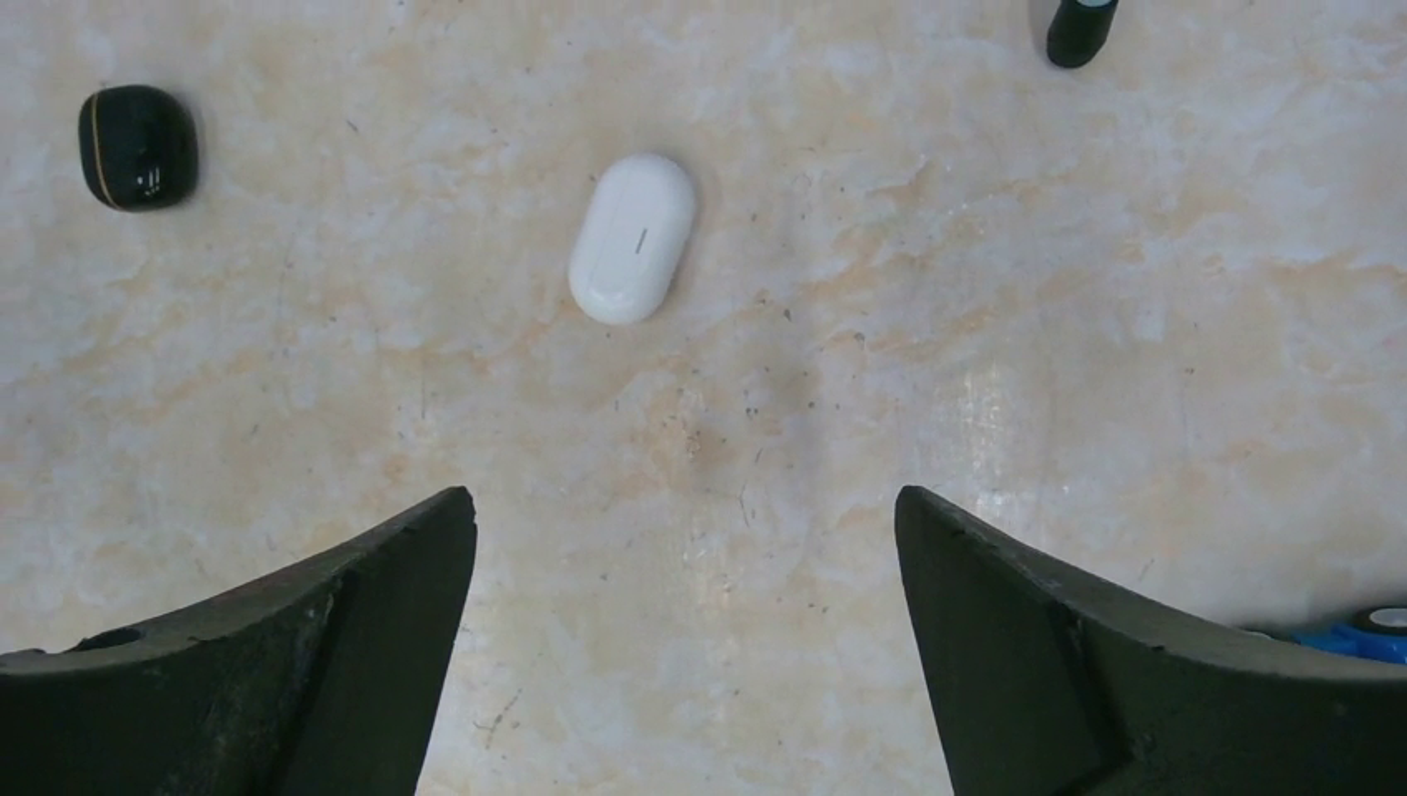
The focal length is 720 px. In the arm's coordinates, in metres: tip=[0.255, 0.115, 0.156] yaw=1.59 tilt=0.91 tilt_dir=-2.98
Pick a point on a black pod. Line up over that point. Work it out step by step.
Black pod: at (133, 120)
Where the gripper would land: (755, 462)
Error right in the picture ≈ -0.263 m
Error up in the picture ≈ 0.145 m
Picture right, in the arm's axes = (cos(yaw), sin(yaw)) = (cos(1.59), sin(1.59)) = (-0.019, 1.000)
Picture up, in the arm's axes = (-sin(yaw), cos(yaw)) = (-1.000, -0.019)
Move = error right × picture right + error up × picture up = -0.263 × (-0.019, 1.000) + 0.145 × (-1.000, -0.019) = (-0.140, -0.266) m
Target = tip + move = (0.255, 0.115) + (-0.140, -0.266) = (0.115, -0.151) m
Distance to move = √((-0.140)² + (-0.266)²) = 0.301 m
Already lined up (within 0.02 m)? 0.301 ≥ 0.02, so no
